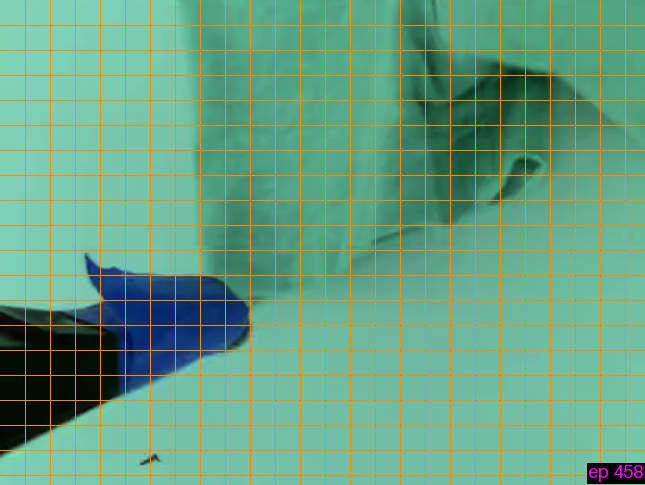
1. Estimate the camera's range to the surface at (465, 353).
249 mm
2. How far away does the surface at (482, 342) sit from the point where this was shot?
247 mm
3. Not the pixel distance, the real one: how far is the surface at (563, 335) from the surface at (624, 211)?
41 mm
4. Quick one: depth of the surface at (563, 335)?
238 mm
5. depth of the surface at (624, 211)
234 mm
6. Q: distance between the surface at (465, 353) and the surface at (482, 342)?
7 mm
